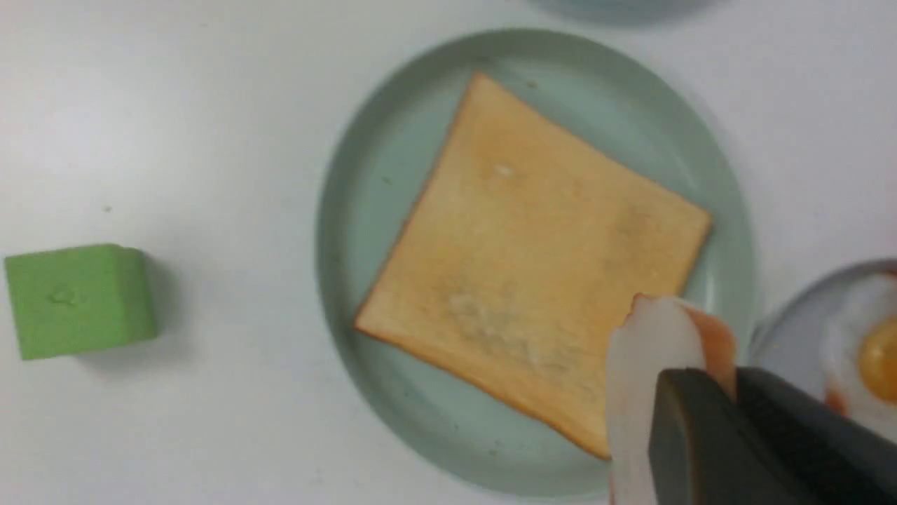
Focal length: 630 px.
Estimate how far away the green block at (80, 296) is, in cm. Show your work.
Physical span ≈ 3.5 cm
Edge pixels: (73, 248), (89, 350)
Span in pixels = √((89 − 73)² + (350 − 248)²) = 103 px
Depth = focal length × physical span ÷ span in pixels = 630 × 3.5 ÷ 103 = 21.4 cm
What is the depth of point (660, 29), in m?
0.300
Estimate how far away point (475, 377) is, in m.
0.251
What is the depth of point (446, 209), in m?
0.251
